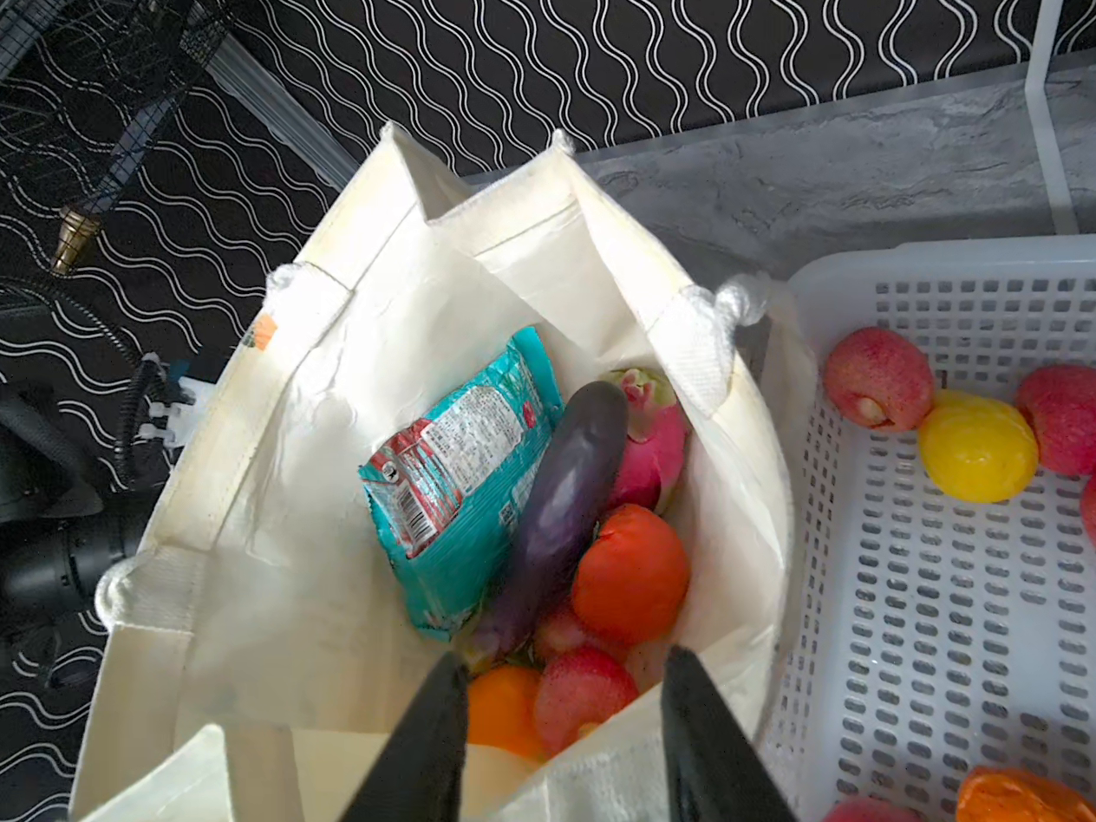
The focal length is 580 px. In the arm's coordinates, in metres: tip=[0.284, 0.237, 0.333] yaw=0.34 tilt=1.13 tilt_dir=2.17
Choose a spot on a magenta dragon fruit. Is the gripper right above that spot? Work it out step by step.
Magenta dragon fruit: pixel (652, 432)
Where the gripper would land: (830, 745)
Gap right in the image: about -0.061 m
Gap up in the image: about 0.163 m
Image right, in the arm's axes = (cos(yaw), sin(yaw)) = (cos(0.34), sin(0.34)) = (0.943, 0.333)
Image up, in the arm's axes = (-sin(yaw), cos(yaw)) = (-0.333, 0.943)
Move = gap right * image right + gap up * image up = -0.061 * (0.943, 0.333) + 0.163 * (-0.333, 0.943) = (-0.112, 0.133) m
Goal = tip + move = (0.284, 0.237) + (-0.112, 0.133) = (0.172, 0.370) m
Length of the move = sqrt((-0.112)^2 + 0.133^2) = 0.174 m
Lined up (within 0.02 m)? 0.174 >= 0.02, so no
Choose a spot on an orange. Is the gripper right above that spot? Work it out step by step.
Orange: pixel (505, 711)
Where the gripper would land: (830, 745)
Gap right in the image: about -0.167 m
Gap up in the image: about 0.018 m
Image right, in the arm's axes = (cos(yaw), sin(yaw)) = (cos(0.34), sin(0.34)) = (0.943, 0.333)
Image up, in the arm's axes = (-sin(yaw), cos(yaw)) = (-0.333, 0.943)
Move = gap right * image right + gap up * image up = -0.167 * (0.943, 0.333) + 0.018 * (-0.333, 0.943) = (-0.163, -0.039) m
Goal = tip + move = (0.284, 0.237) + (-0.163, -0.039) = (0.121, 0.198) m
Length of the move = sqrt((-0.163)^2 + (-0.039)^2) = 0.168 m
Lined up (within 0.02 m)? 0.168 >= 0.02, so no
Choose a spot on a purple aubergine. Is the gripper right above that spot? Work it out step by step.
Purple aubergine: pixel (564, 494)
Where the gripper would land: (830, 745)
Gap right in the image: about -0.104 m
Gap up in the image: about 0.115 m
Image right, in the arm's axes = (cos(yaw), sin(yaw)) = (cos(0.34), sin(0.34)) = (0.943, 0.333)
Image up, in the arm's axes = (-sin(yaw), cos(yaw)) = (-0.333, 0.943)
Move = gap right * image right + gap up * image up = -0.104 * (0.943, 0.333) + 0.115 * (-0.333, 0.943) = (-0.136, 0.074) m
Goal = tip + move = (0.284, 0.237) + (-0.136, 0.074) = (0.148, 0.311) m
Length of the move = sqrt((-0.136)^2 + 0.074^2) = 0.155 m
Lined up (within 0.02 m)? 0.155 >= 0.02, so no
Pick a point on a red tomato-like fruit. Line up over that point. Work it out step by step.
Red tomato-like fruit: pixel (630, 570)
Where the gripper would land: (830, 745)
Gap right in the image: about -0.075 m
Gap up in the image: about 0.076 m
Image right, in the arm's axes = (cos(yaw), sin(yaw)) = (cos(0.34), sin(0.34)) = (0.943, 0.333)
Image up, in the arm's axes = (-sin(yaw), cos(yaw)) = (-0.333, 0.943)
Move = gap right * image right + gap up * image up = -0.075 * (0.943, 0.333) + 0.076 * (-0.333, 0.943) = (-0.096, 0.047) m
Goal = tip + move = (0.284, 0.237) + (-0.096, 0.047) = (0.188, 0.284) m
Length of the move = sqrt((-0.096)^2 + 0.047^2) = 0.107 m
Lined up to begin with (within 0.02 m)? 0.107 >= 0.02, so no
